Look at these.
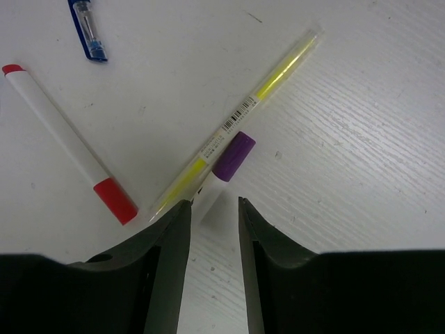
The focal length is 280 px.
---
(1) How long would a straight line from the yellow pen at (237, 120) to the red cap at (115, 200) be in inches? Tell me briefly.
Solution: ~3.6 in
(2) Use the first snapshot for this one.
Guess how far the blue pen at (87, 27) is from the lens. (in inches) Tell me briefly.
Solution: Looks like 6.4 in.
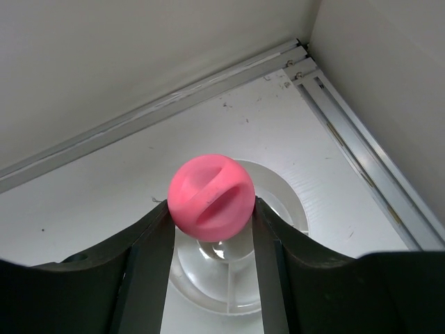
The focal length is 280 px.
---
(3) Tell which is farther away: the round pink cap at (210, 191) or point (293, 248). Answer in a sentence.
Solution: The round pink cap at (210, 191) is farther.
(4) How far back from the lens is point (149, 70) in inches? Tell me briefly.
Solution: Roughly 15.4 in from the viewpoint.
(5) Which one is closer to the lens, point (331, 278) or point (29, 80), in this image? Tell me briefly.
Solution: Looks like point (331, 278).
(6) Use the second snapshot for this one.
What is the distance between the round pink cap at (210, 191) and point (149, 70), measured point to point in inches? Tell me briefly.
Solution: 12.6 in or so.
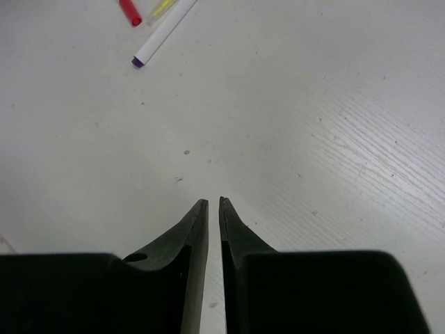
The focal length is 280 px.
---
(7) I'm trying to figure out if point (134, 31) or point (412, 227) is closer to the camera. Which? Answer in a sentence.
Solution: Point (412, 227) is nearer.
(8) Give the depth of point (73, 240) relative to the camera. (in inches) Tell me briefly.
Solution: 11.3 in or so.
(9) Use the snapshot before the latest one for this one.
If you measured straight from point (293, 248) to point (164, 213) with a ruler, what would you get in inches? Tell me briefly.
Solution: 2.4 in or so.
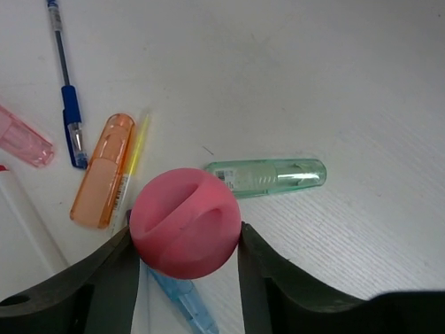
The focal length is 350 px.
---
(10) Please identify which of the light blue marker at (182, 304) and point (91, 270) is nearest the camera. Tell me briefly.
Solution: point (91, 270)
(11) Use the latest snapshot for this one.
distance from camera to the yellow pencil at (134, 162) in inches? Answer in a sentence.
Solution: I'd estimate 9.7 in.
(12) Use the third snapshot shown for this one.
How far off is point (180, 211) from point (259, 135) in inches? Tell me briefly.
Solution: Best guess: 4.1 in.
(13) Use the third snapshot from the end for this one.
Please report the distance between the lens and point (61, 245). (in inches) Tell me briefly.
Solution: Roughly 14.6 in.
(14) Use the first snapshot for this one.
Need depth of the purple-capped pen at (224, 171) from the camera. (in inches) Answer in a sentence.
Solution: It's 6.6 in away.
